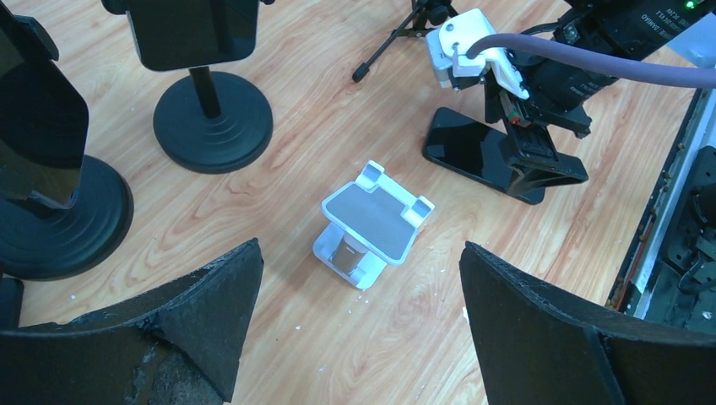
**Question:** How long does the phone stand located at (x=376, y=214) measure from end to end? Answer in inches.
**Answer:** 3.8

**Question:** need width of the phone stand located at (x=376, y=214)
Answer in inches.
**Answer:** 2.6

